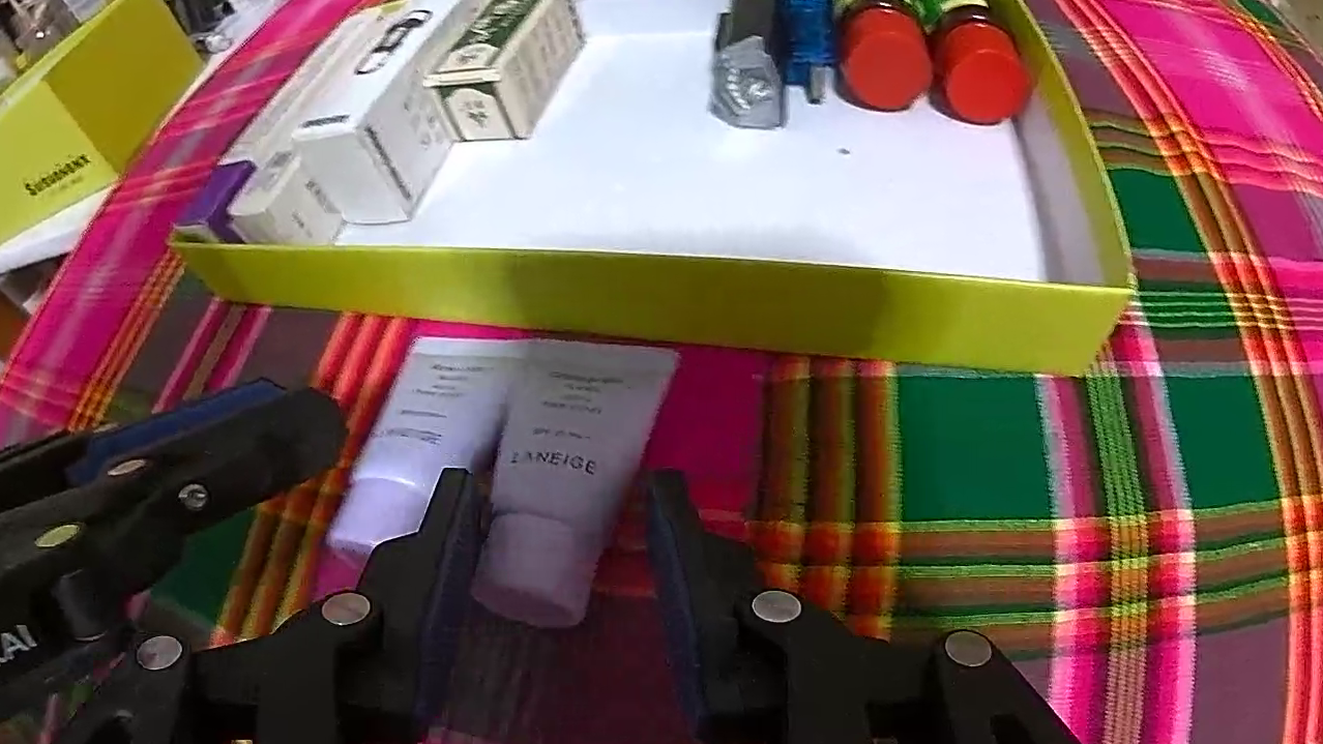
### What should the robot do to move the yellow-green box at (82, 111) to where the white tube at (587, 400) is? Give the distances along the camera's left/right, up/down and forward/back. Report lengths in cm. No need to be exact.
33 centimeters to the right, 16 centimeters down, 17 centimeters back

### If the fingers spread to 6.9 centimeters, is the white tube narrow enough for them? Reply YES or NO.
YES

